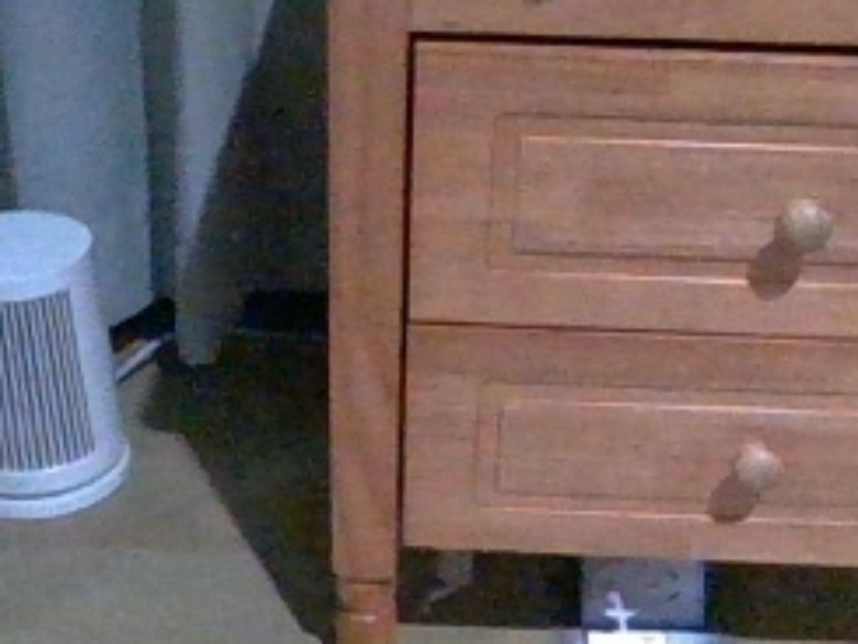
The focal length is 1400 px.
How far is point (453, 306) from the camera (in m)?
0.72
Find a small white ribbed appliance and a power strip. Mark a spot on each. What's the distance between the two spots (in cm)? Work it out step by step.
Small white ribbed appliance: at (33, 362), depth ≈ 96.7 cm
Power strip: at (635, 593), depth ≈ 90.3 cm
Difference across the image ≈ 43.3 cm
Depth difference = 96.7 − 90.3 = 6.4 cm
Total distance = √(difference across the image² + depth difference²) = √(43.3² + 6.4²) = 43.8 cm
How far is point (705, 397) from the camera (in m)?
0.73
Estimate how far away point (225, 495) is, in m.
1.04
